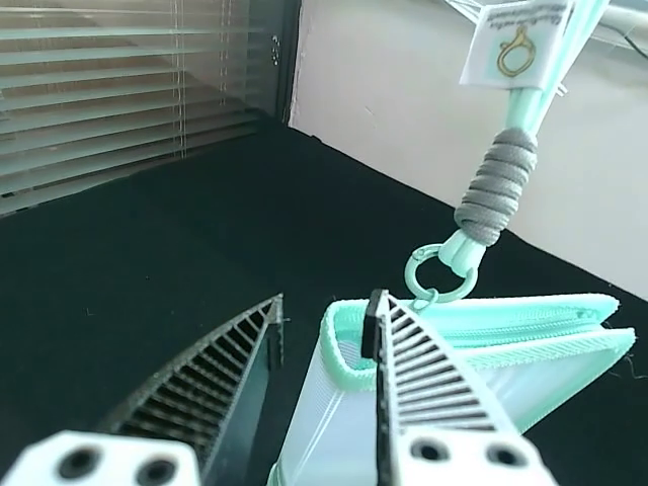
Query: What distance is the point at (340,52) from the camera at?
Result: About 659 mm
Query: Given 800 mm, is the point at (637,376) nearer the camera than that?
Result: Yes
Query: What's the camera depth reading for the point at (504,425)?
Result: About 83 mm
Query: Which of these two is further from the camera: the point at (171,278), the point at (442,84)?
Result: The point at (442,84)
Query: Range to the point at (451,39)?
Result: About 547 mm
